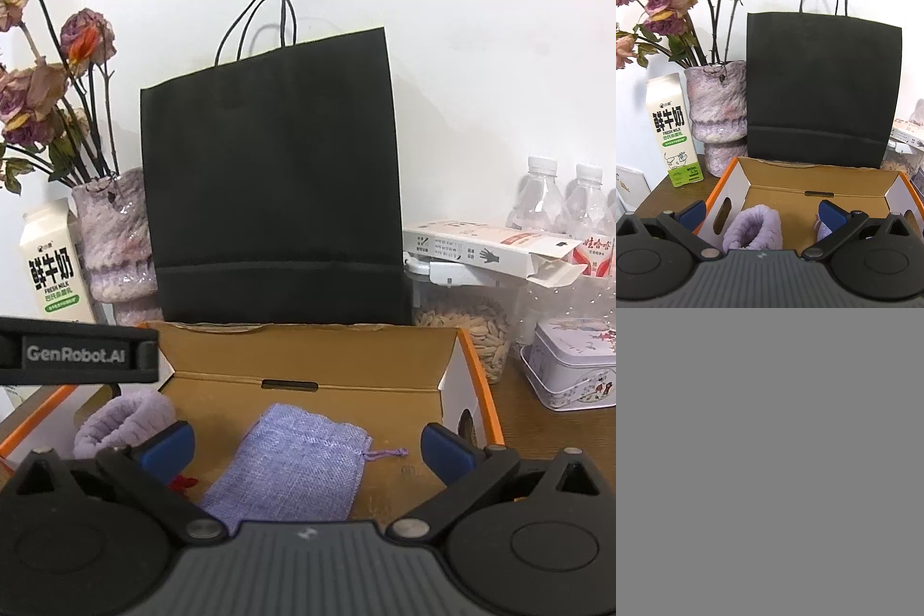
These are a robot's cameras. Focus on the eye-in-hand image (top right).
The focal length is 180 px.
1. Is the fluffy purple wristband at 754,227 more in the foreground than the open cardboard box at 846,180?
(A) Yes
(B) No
(A) Yes
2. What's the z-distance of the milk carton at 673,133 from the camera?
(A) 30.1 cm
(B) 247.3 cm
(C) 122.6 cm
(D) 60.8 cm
(A) 30.1 cm
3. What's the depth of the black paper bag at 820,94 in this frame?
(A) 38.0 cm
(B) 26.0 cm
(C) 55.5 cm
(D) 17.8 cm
(B) 26.0 cm
